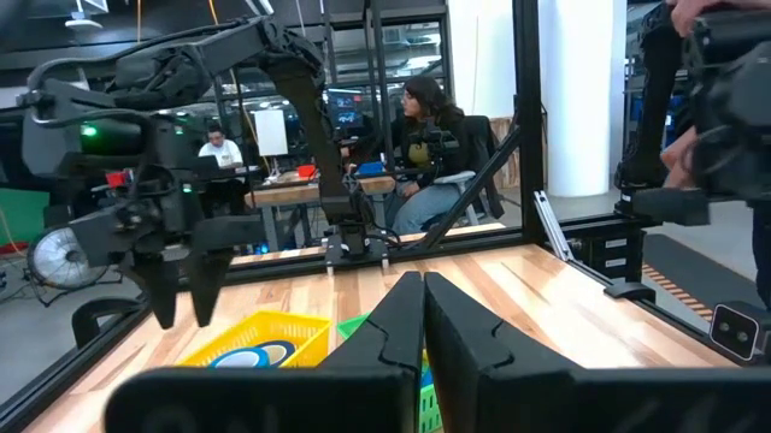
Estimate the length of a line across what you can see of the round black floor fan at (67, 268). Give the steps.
Real size ≈ 50.8 cm
Endpoints: (38, 238), (84, 286)
Size in the image = √((84 - 38)² + (286 - 238)²) = 66 px
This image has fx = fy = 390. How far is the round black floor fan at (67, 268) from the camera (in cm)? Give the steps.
Distance = focal length × real size / size in the image = 390 × 50.8 / 66 = 300.2 cm
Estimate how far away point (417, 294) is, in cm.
8.9
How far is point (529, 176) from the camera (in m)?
0.778
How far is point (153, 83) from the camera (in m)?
0.356
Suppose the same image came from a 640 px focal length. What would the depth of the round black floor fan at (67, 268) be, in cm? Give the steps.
Distance = focal length × real size / size in the image = 640 × 50.8 / 66 = 492.6 cm
